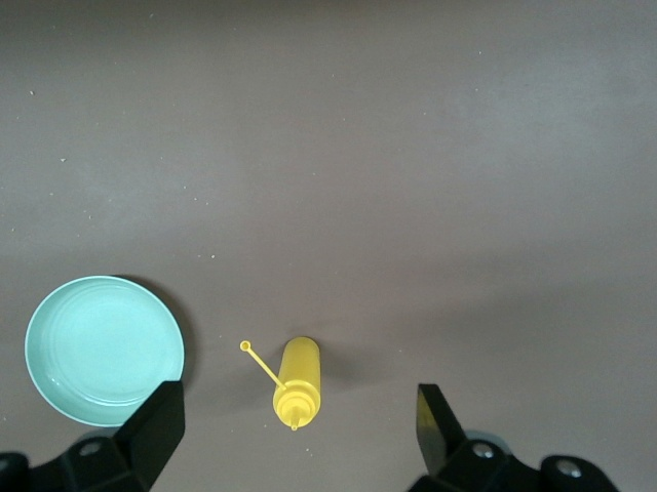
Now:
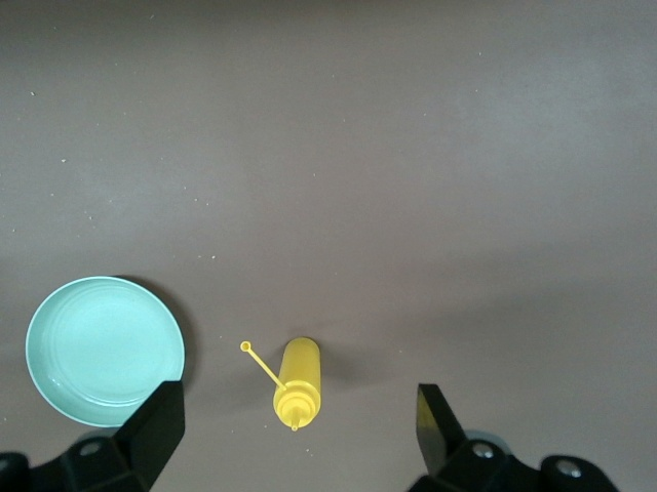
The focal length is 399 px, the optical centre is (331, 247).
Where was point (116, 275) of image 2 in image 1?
[116, 274]
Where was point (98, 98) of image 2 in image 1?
[97, 98]
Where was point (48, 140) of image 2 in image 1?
[48, 140]
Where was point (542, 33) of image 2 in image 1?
[542, 32]
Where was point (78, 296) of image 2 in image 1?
[77, 296]
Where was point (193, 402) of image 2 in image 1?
[193, 401]
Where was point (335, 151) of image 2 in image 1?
[334, 150]
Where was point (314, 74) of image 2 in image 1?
[314, 73]
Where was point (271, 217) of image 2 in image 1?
[271, 217]
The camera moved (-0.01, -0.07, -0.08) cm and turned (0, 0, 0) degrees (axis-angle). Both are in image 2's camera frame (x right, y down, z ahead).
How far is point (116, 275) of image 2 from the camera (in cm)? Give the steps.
In image 1: (116, 274)
Lens distortion: small
Corrected for the turn = (116, 274) rotated by (0, 0, 0) degrees = (116, 274)
Disparity in y = 274 − 275 = -1 px, too small to triangulate
Depth by eye ≈ 51.9 cm
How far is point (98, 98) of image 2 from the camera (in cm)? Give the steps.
In image 1: (97, 98)
Lens distortion: small
Corrected for the turn = (97, 98) rotated by (0, 0, 0) degrees = (97, 98)
Disparity in x = 97 − 98 = -1 px, too small to triangulate
Depth by eye ≈ 49.6 cm
